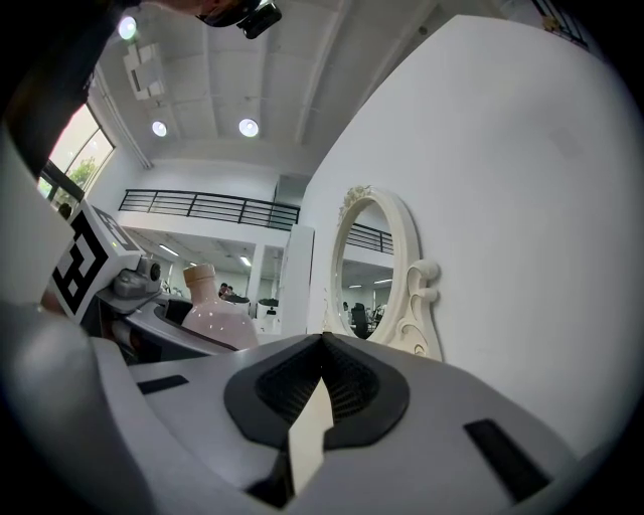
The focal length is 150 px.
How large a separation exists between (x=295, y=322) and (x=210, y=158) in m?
5.413

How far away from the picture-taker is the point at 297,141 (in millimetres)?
4118

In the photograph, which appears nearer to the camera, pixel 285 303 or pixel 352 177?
pixel 352 177

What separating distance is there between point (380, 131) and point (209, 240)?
4.105 metres

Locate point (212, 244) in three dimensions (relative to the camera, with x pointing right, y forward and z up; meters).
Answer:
(-2.977, 3.573, 0.377)

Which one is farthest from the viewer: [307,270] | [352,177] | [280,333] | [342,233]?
[307,270]

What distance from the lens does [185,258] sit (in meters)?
4.659

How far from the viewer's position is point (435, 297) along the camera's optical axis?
0.909 feet

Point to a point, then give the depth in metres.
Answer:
(322, 341), 0.101 metres

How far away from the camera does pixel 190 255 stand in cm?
447.5

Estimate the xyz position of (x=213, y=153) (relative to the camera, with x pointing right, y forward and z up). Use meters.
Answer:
(-3.434, 3.595, 3.315)

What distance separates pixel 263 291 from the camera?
4.448 meters

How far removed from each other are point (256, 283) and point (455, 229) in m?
3.324

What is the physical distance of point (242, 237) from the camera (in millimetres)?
3232

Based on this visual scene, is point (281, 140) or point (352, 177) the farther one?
point (281, 140)

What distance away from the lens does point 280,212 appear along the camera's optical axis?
3771mm

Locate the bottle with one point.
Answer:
[216, 317]

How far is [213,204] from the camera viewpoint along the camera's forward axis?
3.315m

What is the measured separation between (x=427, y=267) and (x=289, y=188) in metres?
5.088
